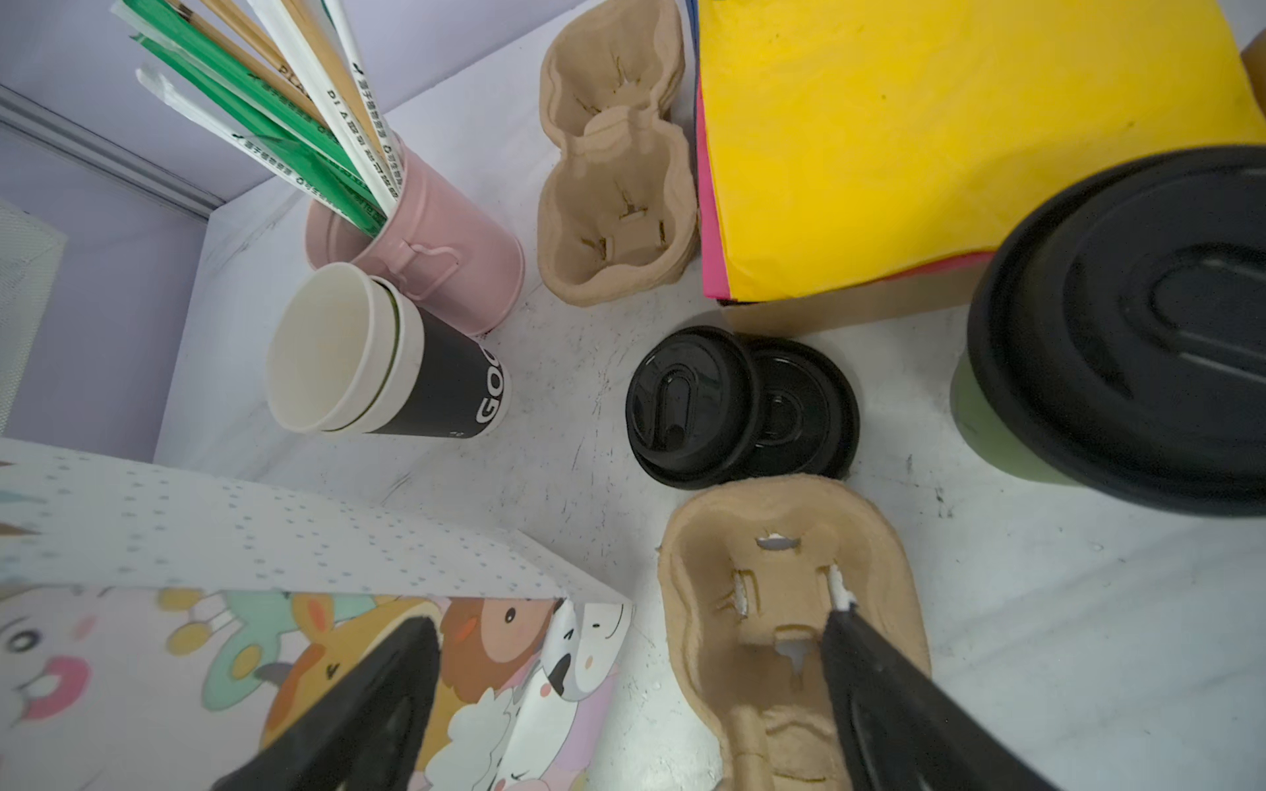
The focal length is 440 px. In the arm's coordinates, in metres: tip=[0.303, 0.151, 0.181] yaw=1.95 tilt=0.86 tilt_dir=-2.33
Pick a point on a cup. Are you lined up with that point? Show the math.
Cup: at (1123, 328)
Going straight down, the gripper lands at: (763, 578)
Error right in the image ≈ 0.110 m
Error up in the image ≈ 0.066 m
Image right, in the arm's axes = (cos(yaw), sin(yaw)) = (cos(1.95), sin(1.95)) = (-0.370, 0.929)
Image up, in the arm's axes = (-sin(yaw), cos(yaw)) = (-0.929, -0.370)
Move = error right · image right + error up · image up = 0.110 · (-0.370, 0.929) + 0.066 · (-0.929, -0.370) = (-0.102, 0.078) m
Goal = tip + move = (0.303, 0.151) + (-0.102, 0.078) = (0.201, 0.229) m
Length of the move = √((-0.102)² + 0.078²) = 0.128 m
Lined up (within 0.02 m)? 0.128 ≥ 0.02, so no
